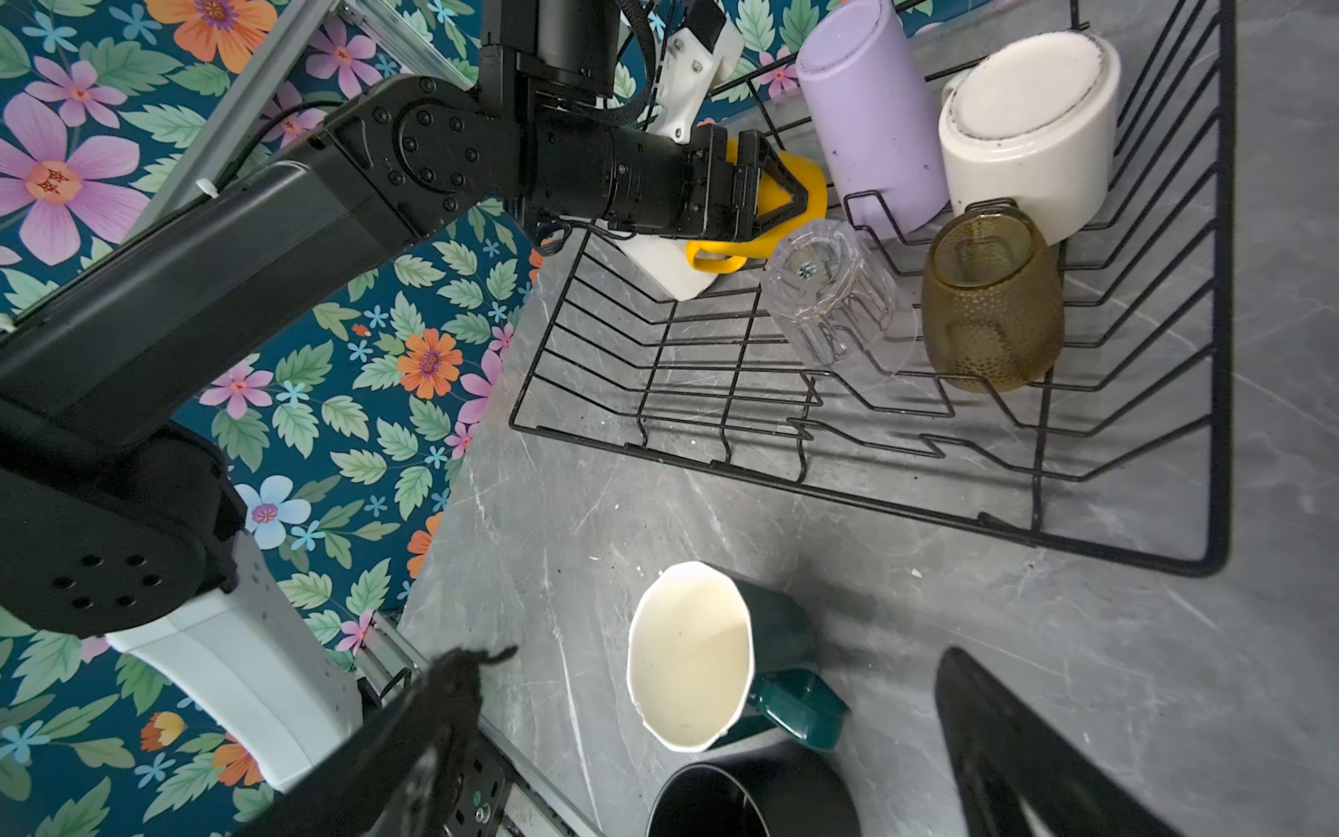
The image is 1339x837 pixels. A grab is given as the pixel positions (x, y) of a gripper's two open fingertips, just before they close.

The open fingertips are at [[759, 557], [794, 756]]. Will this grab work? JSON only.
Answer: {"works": true}

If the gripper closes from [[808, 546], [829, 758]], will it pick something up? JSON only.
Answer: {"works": false, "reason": "off_balance"}

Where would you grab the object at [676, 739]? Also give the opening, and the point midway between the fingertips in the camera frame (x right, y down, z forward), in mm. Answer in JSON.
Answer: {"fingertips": [[731, 560], [743, 755]], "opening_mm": 90, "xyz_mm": [20, 126, 258]}

